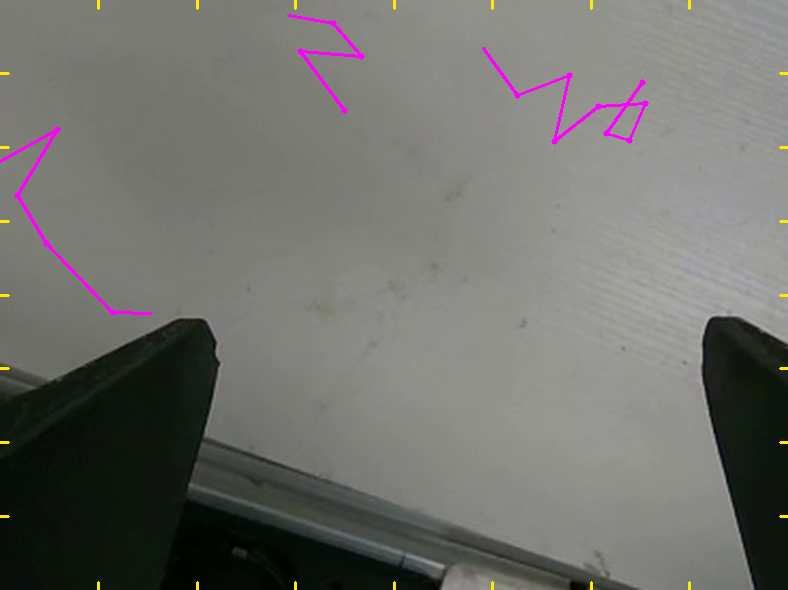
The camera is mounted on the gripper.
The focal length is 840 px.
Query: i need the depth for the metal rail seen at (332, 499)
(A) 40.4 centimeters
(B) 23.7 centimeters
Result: A
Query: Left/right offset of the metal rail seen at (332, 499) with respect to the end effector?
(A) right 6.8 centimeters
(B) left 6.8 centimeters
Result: B
